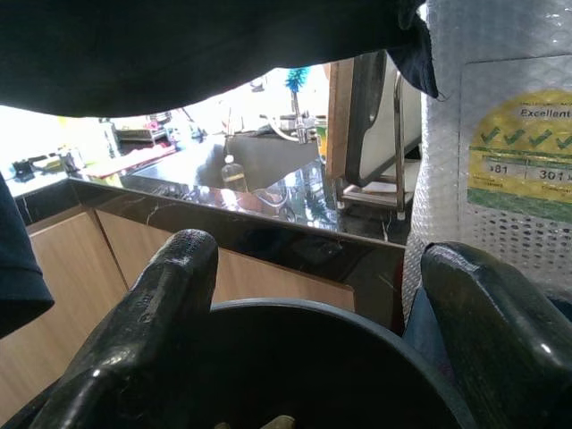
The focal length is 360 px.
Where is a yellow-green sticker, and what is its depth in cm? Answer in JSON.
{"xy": [521, 143], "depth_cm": 22.5}
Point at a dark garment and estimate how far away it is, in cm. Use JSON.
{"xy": [24, 294], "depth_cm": 24.7}
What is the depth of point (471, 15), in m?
0.215
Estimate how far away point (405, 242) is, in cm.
46.9
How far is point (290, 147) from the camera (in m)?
1.079
